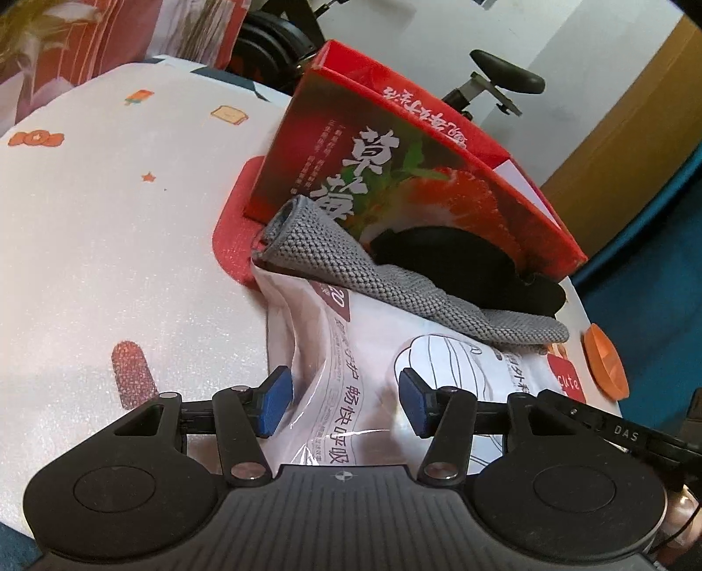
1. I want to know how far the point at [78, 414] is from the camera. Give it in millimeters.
108 millimeters
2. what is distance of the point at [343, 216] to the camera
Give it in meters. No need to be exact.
0.24 meters
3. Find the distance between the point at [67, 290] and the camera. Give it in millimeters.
136 millimeters
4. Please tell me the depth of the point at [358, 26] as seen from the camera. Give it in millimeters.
850 millimeters
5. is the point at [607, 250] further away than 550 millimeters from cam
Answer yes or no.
yes
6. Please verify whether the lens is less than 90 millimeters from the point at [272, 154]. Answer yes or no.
no
